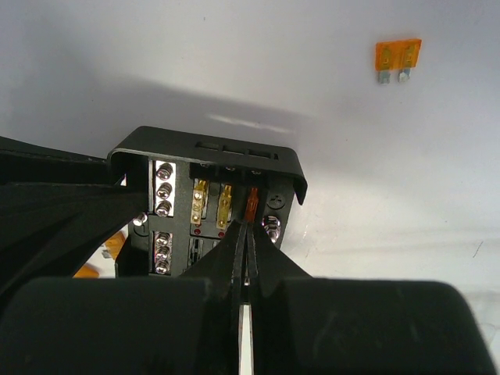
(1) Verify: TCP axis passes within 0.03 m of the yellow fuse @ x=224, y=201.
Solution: Yep
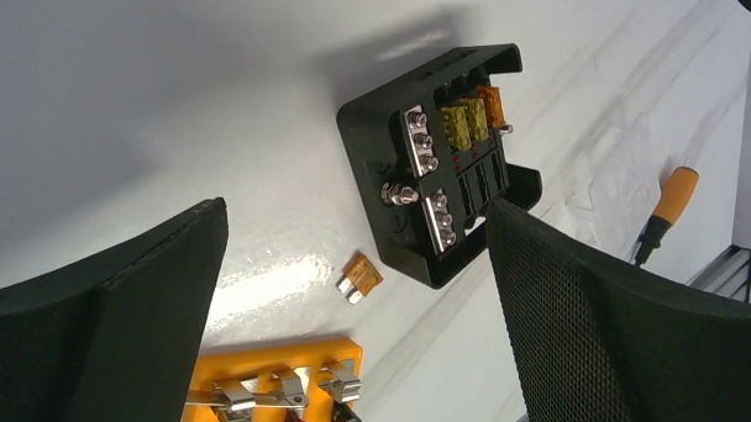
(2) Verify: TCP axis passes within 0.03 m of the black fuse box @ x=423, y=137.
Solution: Nope
